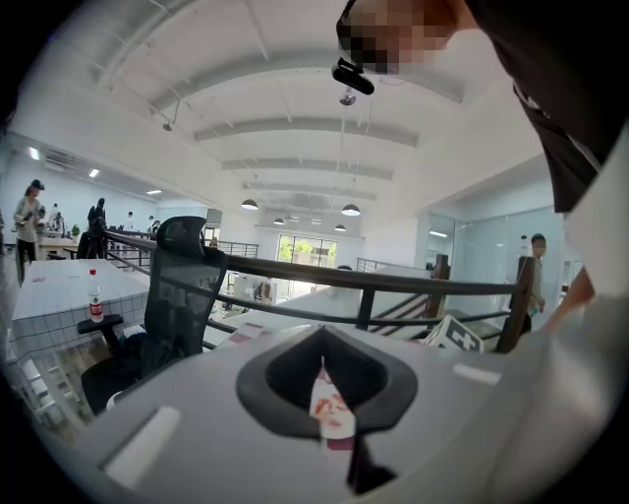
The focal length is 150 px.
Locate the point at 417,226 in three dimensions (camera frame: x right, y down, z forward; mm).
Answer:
(2220, -581, 2977)

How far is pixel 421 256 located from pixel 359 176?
2.830 m

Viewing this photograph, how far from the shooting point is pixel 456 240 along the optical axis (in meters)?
3.018

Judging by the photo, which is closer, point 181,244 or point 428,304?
point 181,244

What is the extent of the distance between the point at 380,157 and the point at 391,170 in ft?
2.415

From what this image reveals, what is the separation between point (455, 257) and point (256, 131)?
563.0 cm

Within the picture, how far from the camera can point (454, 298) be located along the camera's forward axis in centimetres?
295.1

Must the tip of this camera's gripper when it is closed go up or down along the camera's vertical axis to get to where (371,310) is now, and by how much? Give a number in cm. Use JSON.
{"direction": "down", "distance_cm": 21.4}

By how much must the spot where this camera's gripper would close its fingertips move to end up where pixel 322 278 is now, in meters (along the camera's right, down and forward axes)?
(0.009, 0.057, 0.523)

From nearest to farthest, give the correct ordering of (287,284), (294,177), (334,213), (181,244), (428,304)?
(181,244), (428,304), (294,177), (334,213), (287,284)

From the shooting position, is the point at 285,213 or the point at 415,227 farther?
the point at 285,213

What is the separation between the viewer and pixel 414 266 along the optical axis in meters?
2.993

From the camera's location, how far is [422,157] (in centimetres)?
245.6

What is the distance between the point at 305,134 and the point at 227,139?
6.618ft

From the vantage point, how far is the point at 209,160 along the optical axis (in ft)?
11.144

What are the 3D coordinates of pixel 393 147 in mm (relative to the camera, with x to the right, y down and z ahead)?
(1697, -2401, 2750)

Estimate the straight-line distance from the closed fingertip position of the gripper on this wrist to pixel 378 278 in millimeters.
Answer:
579

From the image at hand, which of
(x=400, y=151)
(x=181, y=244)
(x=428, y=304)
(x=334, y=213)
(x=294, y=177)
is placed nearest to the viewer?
(x=181, y=244)

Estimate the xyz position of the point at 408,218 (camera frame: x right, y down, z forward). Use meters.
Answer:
(2.194, -0.849, 3.277)

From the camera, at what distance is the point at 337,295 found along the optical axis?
1.931 meters

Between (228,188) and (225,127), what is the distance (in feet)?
7.247

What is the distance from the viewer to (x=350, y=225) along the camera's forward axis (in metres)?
5.738

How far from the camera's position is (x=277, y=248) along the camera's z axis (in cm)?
572.8

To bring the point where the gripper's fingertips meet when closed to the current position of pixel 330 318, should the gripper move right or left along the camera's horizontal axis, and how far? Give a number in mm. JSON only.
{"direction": "right", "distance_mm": 47}

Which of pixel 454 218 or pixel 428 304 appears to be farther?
pixel 454 218

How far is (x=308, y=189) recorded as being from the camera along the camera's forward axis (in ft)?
16.538

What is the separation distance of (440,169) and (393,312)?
2.580 meters
